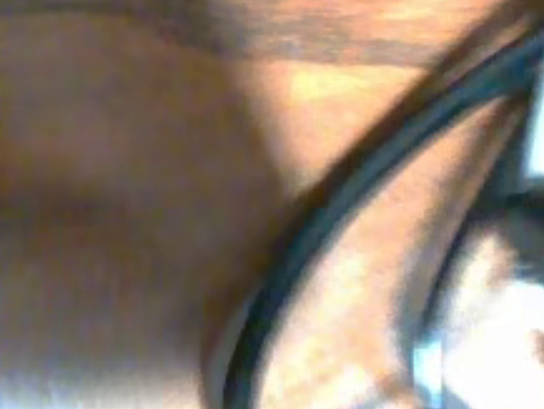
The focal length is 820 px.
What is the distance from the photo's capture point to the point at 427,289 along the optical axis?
5.02 inches

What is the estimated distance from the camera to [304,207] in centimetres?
10.0

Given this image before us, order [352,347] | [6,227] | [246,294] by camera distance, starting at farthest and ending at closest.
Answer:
[352,347]
[246,294]
[6,227]

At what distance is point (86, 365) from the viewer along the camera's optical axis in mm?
90

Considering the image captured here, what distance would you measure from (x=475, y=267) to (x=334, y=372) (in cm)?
3.1

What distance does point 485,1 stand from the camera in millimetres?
103

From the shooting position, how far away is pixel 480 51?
0.107m

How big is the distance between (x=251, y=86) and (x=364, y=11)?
0.016 metres

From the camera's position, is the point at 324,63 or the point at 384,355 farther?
the point at 384,355

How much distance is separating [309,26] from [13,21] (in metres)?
0.032

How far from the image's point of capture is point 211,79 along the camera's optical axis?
0.082 meters

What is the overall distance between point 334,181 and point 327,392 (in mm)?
38

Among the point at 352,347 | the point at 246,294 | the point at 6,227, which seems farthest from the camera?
the point at 352,347

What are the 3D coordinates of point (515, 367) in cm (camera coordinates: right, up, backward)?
(4.9, -3.3, -16.2)

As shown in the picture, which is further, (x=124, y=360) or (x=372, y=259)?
(x=372, y=259)

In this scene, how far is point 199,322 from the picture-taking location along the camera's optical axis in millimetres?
98

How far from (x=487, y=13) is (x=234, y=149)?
0.041 m

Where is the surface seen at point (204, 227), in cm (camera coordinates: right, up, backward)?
(-0.7, -0.2, -9.2)

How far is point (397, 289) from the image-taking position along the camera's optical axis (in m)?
0.122

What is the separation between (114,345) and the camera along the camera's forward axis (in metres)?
0.092

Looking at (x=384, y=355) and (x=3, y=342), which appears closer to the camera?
(x=3, y=342)

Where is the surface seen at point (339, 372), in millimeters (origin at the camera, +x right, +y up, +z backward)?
(10, -25, -123)

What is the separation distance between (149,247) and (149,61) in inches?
0.83
